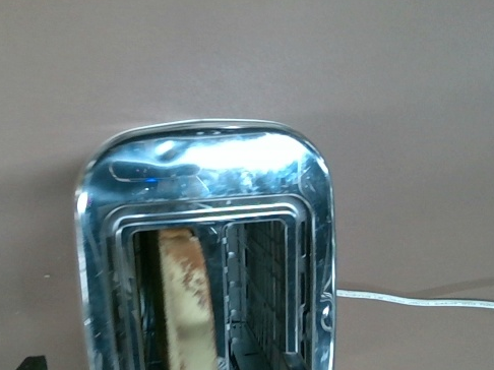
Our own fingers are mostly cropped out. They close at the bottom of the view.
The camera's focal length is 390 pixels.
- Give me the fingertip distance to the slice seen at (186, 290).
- Around 59 millimeters.
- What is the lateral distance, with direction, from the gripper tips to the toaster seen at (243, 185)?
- Right 41 millimeters.
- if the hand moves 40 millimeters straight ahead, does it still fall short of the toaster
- Yes.
